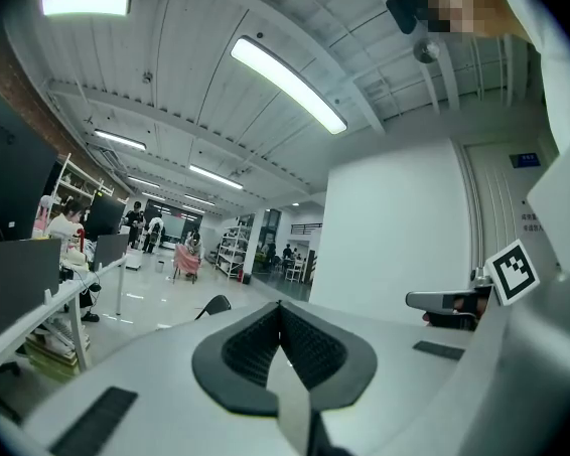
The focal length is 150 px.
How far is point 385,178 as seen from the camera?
1.353 meters

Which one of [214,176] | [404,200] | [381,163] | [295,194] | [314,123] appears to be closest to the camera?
[404,200]

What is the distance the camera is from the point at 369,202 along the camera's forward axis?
144.0 centimetres

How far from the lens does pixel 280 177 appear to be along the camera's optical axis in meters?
2.989

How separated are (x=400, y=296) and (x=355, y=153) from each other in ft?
5.279

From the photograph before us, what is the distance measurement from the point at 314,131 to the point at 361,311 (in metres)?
2.238

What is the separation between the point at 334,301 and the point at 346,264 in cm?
40.2

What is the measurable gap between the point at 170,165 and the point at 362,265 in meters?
4.643

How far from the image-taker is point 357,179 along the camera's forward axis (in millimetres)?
1608

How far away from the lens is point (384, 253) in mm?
1214

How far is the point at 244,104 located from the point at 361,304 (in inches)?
103.03

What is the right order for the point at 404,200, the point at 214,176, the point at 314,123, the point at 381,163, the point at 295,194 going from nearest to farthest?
the point at 404,200, the point at 381,163, the point at 314,123, the point at 214,176, the point at 295,194

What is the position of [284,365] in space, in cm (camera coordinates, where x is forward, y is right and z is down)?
(133.0, 1.2, 150.3)

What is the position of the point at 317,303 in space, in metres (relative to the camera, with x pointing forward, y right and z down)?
(1.580, 0.367, 0.836)

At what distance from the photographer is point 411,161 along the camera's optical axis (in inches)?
45.82

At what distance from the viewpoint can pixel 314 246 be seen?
18.334 ft

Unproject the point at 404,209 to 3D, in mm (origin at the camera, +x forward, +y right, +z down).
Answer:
(1156, 1046, -157)

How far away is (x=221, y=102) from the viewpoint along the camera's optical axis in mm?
1576

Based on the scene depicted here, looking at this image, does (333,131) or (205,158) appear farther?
(205,158)

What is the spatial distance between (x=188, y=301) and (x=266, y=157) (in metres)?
3.030

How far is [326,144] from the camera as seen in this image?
212.0cm

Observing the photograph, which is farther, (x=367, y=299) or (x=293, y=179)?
(x=293, y=179)
